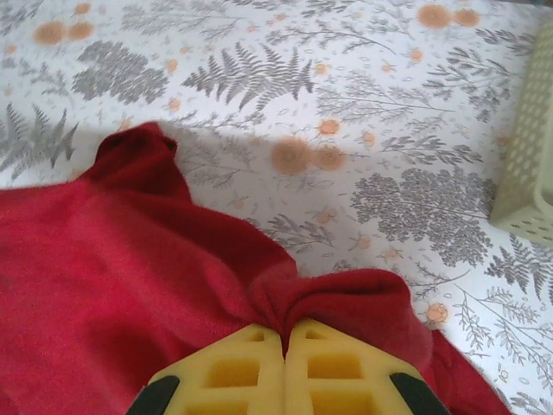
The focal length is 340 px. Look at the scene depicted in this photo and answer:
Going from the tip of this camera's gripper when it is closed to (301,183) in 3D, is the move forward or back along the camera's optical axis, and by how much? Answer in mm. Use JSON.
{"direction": "forward", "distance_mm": 267}

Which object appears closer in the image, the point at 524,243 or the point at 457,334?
the point at 457,334

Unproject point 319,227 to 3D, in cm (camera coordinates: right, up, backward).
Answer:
(4.1, -2.1, -34.4)

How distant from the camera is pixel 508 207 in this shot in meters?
0.303

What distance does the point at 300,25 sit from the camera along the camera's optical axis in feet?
1.403

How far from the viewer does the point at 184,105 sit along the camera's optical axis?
0.396 metres

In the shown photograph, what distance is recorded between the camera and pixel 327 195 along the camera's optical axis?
0.355 m

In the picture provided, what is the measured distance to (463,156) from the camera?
36.3cm

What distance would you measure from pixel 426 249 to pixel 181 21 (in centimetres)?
41.0

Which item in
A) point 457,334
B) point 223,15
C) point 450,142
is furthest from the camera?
point 223,15

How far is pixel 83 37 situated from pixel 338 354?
0.519 m

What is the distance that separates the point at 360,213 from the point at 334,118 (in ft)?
0.378

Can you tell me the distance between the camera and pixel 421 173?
358 mm

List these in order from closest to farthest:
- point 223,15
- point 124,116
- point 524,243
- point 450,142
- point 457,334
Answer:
point 457,334
point 524,243
point 450,142
point 124,116
point 223,15

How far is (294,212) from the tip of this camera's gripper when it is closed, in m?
0.259

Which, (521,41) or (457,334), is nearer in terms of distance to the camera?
(457,334)

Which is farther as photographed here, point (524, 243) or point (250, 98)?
point (250, 98)

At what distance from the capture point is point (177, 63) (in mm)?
416

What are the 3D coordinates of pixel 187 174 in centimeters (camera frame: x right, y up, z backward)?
(-10.0, 3.6, -36.8)

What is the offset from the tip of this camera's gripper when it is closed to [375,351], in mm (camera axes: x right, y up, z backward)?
(19, 5, 21)

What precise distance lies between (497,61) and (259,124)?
0.295m

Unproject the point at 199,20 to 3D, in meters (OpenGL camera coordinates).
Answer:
(-0.104, 0.244, -0.437)

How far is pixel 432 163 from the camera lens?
0.361 meters

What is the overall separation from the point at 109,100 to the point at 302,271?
0.306 m

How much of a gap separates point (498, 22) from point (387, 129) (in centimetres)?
21.4

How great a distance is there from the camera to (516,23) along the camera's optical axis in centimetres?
41.5

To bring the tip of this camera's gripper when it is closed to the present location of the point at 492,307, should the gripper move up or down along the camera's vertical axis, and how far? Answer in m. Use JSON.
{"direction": "down", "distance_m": 0.058}
